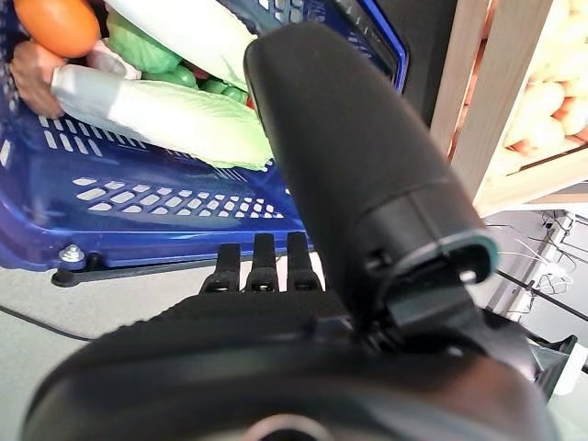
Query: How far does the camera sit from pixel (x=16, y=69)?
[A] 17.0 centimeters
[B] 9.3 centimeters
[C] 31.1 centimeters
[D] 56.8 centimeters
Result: C
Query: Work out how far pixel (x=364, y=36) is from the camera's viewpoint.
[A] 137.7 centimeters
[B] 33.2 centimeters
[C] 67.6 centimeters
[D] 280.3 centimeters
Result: B
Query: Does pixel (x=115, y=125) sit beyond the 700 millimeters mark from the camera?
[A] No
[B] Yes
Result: A
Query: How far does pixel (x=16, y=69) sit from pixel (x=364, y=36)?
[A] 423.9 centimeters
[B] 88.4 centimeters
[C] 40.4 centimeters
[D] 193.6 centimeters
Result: C
